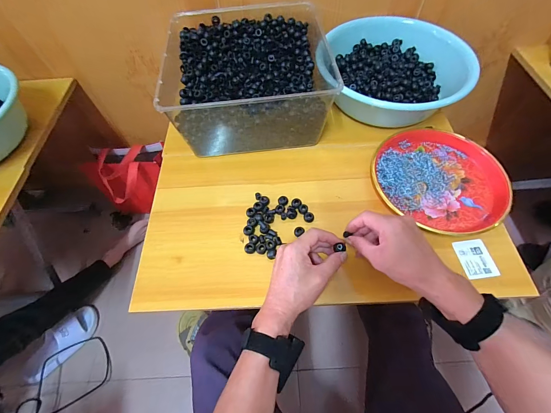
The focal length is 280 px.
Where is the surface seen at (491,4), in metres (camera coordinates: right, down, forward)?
(0.469, -0.440, 0.589)

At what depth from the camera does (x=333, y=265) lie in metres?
0.380

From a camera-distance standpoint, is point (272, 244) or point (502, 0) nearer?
point (272, 244)

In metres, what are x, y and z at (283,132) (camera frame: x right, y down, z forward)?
(0.015, -0.135, 0.494)

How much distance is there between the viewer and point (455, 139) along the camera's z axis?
0.513m

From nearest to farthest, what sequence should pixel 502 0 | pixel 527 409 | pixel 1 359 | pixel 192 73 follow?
pixel 527 409, pixel 192 73, pixel 502 0, pixel 1 359

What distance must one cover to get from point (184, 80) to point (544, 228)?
1.166 meters

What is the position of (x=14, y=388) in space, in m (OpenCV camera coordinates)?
(-0.659, 0.459, 0.703)

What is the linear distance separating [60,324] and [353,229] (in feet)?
2.832

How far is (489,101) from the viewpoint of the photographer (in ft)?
2.566

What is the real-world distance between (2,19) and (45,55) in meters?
0.083

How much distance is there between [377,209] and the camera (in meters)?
0.482

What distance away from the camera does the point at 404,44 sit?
1.957 ft

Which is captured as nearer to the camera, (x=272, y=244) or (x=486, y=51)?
(x=272, y=244)

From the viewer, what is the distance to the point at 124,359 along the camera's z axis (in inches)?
31.45

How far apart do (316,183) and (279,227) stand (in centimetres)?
10.9

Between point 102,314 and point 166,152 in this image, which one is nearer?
point 166,152

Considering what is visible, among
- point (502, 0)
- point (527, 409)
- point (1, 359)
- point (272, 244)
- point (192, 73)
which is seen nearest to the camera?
point (527, 409)

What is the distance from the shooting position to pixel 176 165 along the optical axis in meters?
0.542

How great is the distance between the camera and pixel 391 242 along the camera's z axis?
34.8cm

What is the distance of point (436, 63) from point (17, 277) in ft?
4.418

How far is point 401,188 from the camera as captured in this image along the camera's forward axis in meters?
0.480

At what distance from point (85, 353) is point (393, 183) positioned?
0.923m
